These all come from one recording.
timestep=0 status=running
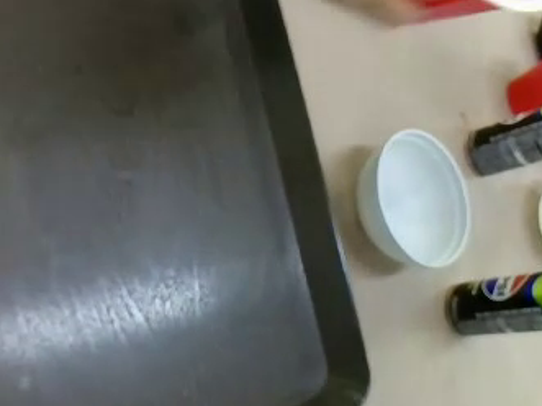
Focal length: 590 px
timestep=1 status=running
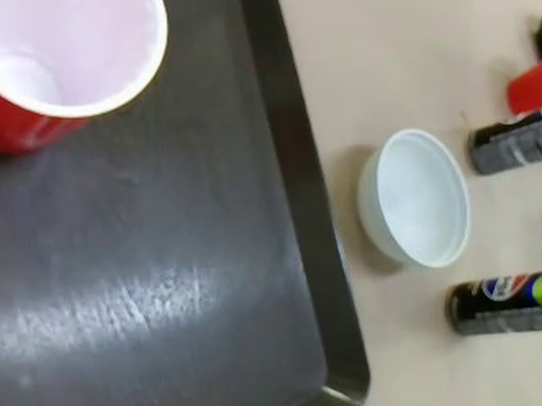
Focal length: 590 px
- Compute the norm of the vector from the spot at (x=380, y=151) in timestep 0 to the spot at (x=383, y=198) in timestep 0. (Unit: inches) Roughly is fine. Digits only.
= 2
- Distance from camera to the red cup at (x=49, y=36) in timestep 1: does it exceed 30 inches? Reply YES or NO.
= NO
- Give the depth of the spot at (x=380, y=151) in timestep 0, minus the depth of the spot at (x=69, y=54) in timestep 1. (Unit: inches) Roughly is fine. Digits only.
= 6
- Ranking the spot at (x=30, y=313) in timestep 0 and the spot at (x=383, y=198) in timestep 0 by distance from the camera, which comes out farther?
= spot at (x=383, y=198) in timestep 0
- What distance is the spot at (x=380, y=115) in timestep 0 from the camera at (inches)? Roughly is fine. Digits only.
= 21
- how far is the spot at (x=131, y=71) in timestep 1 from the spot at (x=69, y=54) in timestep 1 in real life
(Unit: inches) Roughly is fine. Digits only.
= 3
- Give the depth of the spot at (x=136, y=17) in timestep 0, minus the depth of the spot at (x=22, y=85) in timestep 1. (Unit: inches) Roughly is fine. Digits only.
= 3
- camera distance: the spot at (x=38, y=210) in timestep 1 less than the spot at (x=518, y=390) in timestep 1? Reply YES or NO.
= YES
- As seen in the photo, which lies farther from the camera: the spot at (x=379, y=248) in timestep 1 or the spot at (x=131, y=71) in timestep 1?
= spot at (x=379, y=248) in timestep 1
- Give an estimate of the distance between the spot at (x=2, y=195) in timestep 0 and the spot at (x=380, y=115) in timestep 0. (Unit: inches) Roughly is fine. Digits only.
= 13
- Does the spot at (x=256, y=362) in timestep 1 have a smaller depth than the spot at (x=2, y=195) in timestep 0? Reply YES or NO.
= NO
